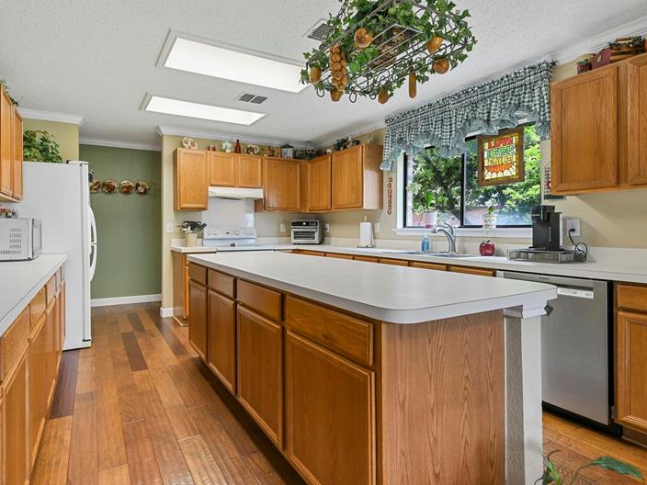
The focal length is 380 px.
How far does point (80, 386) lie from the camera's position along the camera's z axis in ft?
8.51

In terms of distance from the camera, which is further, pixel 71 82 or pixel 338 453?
pixel 71 82

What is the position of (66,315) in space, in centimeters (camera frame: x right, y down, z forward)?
(-238, 67, 326)

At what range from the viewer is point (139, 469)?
68.8 inches

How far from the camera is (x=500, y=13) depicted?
241cm

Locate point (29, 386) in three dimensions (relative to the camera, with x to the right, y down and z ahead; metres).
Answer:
(-1.20, 0.58, 1.43)

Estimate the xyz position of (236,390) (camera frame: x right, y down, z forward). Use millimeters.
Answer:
(-520, 858, 2194)

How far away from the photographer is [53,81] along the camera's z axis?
3.00 metres

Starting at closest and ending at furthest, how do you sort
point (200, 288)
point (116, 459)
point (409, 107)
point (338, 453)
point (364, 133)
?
point (338, 453) < point (116, 459) < point (200, 288) < point (409, 107) < point (364, 133)

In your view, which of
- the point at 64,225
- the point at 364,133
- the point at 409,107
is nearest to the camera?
the point at 64,225

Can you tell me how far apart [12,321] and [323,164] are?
14.8 ft

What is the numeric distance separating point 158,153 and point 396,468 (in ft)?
18.2

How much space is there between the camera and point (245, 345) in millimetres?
2050

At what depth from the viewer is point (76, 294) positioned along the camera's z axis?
131 inches

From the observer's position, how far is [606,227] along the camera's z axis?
2.86 meters

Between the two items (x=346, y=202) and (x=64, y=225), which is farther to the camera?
(x=346, y=202)

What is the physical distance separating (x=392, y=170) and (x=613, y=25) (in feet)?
7.62

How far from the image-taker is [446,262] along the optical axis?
10.3 ft

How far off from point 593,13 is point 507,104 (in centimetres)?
82

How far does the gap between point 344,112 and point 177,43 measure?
2.14 metres

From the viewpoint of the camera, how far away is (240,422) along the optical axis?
7.24 feet

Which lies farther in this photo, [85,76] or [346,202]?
[346,202]

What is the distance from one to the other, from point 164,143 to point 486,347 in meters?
4.57
